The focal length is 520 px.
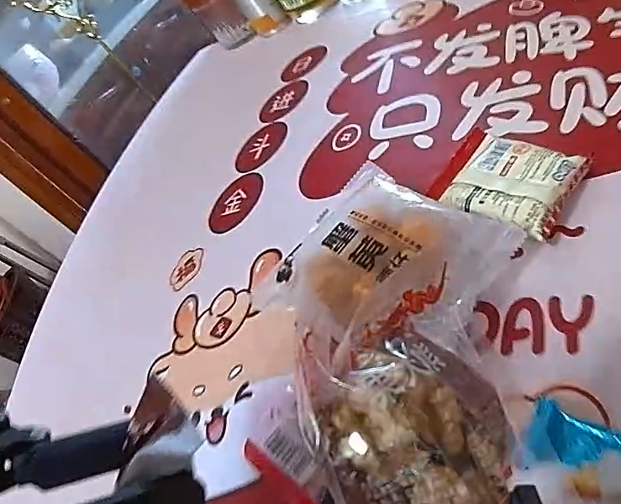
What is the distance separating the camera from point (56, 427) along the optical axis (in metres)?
0.414

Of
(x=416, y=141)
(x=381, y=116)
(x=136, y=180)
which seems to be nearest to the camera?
(x=416, y=141)

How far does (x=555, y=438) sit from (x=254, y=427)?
173 mm

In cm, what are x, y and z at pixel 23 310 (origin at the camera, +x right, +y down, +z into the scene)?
(-83.5, 11.6, 131.4)

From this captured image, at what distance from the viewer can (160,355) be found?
1.226 feet

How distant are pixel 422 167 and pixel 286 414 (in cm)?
18.1

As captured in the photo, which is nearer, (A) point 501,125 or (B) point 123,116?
(A) point 501,125

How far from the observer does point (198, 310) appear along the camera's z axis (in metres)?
0.376

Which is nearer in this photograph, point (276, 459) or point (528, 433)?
point (528, 433)

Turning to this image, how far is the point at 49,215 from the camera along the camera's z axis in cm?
141.9

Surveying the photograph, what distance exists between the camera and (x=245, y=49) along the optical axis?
678mm

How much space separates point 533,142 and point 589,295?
121mm

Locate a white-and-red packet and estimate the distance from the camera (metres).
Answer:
(513,182), 0.268 metres

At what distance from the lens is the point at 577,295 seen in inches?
8.83

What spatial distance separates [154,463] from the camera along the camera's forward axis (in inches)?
5.77

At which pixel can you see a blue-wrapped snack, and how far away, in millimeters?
(614, 459), 149 millimeters

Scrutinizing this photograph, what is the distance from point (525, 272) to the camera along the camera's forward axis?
0.248m

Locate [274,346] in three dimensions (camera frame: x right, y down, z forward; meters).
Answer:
(-0.023, 0.057, 0.312)

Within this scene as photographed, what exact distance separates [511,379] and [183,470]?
0.500 ft
